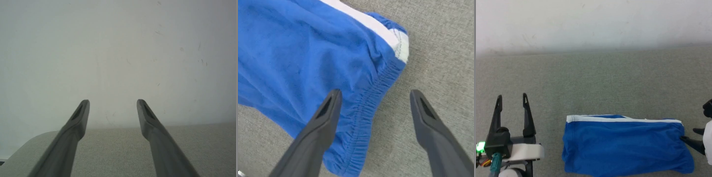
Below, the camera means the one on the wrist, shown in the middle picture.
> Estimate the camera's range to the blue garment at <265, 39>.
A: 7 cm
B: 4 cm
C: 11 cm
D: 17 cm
D: 17 cm
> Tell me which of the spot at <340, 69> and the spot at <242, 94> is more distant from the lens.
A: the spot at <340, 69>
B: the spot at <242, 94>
B: the spot at <242, 94>
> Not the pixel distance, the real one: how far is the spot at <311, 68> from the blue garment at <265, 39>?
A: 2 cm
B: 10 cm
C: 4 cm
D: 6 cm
D: 6 cm
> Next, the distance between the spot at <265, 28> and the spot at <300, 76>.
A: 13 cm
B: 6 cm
B: 6 cm
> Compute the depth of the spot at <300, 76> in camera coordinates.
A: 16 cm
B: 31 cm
A: 16 cm
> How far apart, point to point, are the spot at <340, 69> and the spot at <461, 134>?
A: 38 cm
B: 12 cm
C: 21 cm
B: 12 cm
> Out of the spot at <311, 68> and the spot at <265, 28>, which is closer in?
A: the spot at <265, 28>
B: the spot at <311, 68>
B: the spot at <311, 68>
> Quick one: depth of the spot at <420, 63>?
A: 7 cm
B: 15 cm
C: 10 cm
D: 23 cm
B: 15 cm
